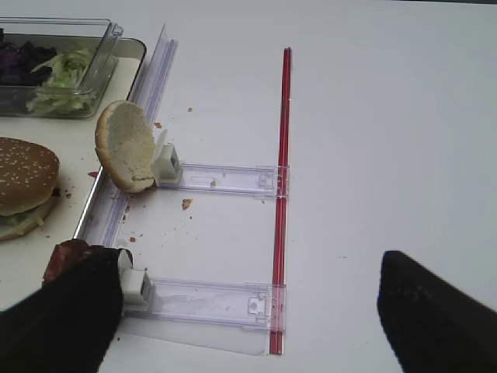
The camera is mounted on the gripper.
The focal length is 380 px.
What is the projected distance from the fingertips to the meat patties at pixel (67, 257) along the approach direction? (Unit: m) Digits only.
0.142
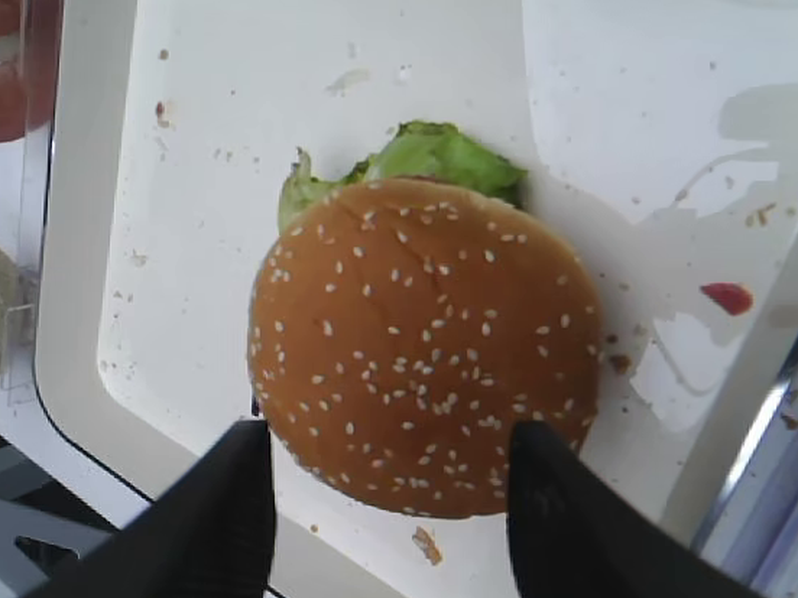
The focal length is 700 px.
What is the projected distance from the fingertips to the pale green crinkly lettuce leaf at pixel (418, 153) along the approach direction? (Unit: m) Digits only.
0.097
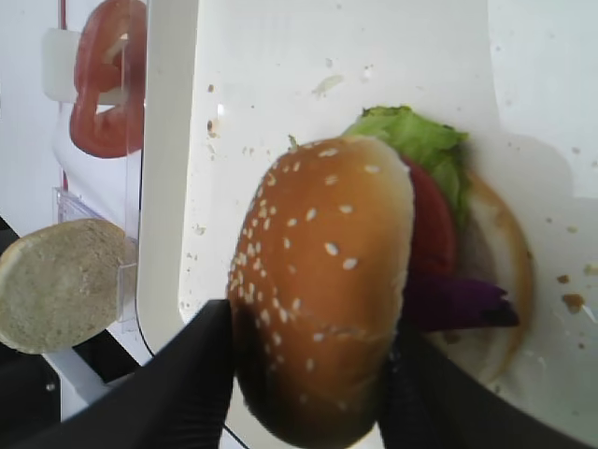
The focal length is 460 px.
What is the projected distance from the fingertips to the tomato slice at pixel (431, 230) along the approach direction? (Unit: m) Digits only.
0.022
